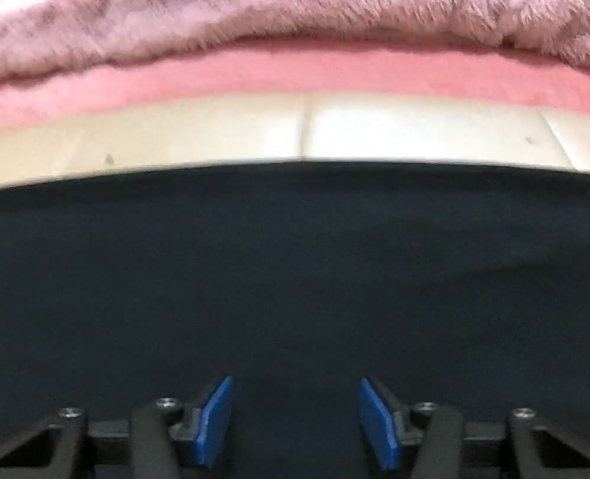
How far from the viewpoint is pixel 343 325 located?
182 millimetres

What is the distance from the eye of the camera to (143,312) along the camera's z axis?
19.9 centimetres

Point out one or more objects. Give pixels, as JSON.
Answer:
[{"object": "dark navy fabric pants", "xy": [303, 284]}]

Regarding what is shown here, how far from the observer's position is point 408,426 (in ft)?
0.302

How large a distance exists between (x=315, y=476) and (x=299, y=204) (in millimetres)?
148

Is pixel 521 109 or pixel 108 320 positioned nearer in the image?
pixel 108 320

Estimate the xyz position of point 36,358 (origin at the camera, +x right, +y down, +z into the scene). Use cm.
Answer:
(-13.2, 5.8, 19.3)

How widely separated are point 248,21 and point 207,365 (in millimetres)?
340

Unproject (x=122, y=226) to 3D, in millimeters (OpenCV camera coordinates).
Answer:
(-101, -9, 247)

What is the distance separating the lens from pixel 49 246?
233 millimetres

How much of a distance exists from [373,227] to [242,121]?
0.166 m

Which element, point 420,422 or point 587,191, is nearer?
point 420,422

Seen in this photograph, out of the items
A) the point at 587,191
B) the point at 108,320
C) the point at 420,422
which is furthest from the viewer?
the point at 587,191

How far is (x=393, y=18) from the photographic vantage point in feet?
1.232

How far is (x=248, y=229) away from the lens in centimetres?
23.5

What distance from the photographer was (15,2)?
0.432 m

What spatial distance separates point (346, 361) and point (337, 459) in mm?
40

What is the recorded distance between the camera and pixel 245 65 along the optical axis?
15.58 inches
